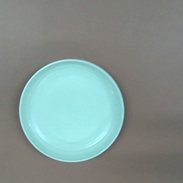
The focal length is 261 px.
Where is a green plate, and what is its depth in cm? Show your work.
Position in the image: (71, 111)
Opposite edges: (19, 111), (124, 111)
Size in pixels = 124 − 19 = 105 px
Physical size ≈ 20.0 cm
Distance = focal length × physical size ÷ size in pixels = 261 × 20.0 ÷ 105 = 49.7 cm
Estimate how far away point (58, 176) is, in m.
0.549
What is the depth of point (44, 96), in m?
0.505
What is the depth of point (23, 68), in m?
0.500
